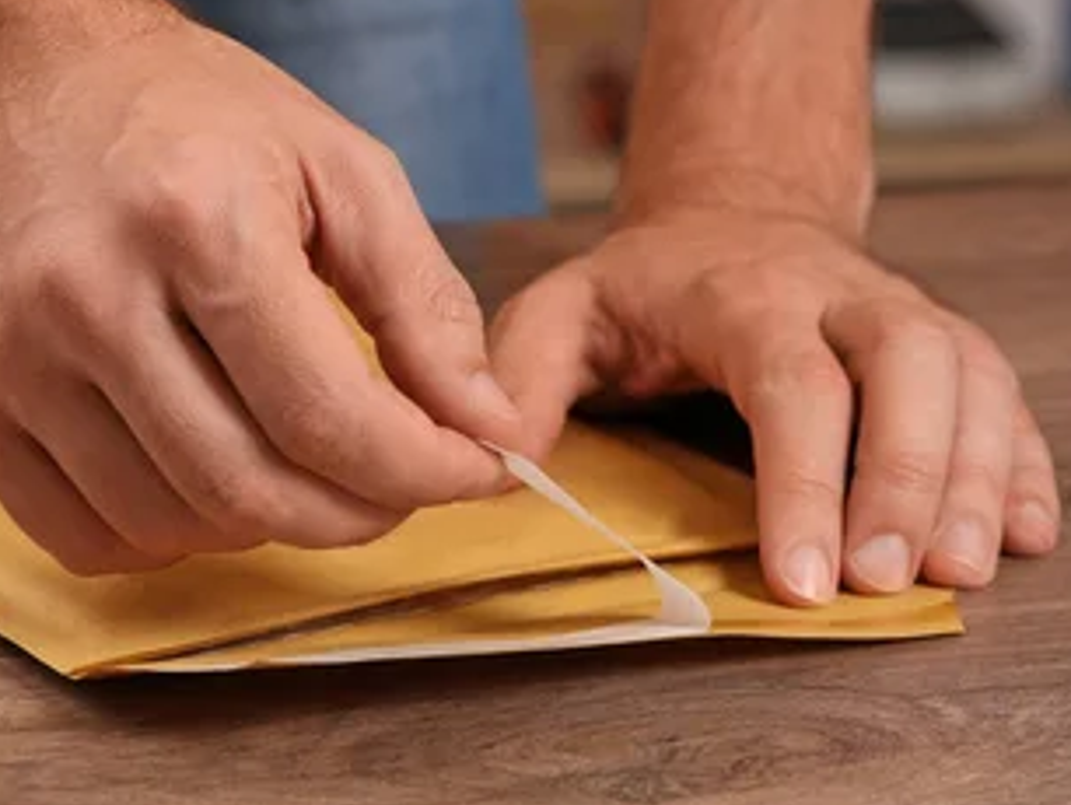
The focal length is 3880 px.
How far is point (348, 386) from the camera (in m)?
0.62
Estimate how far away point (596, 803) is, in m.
0.60
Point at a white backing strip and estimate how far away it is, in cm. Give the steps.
Position in the image: (617, 635)
Endpoints: (155, 663), (694, 593)
Span in the image = sqrt((694 - 155)**2 + (663 - 593)**2) = 544 px
Real span ~ 9.1 cm
Distance from the camera = focal length * real span / span in the image = 3880 * 9.1 / 544 = 64.9 cm
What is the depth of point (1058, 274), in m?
0.86
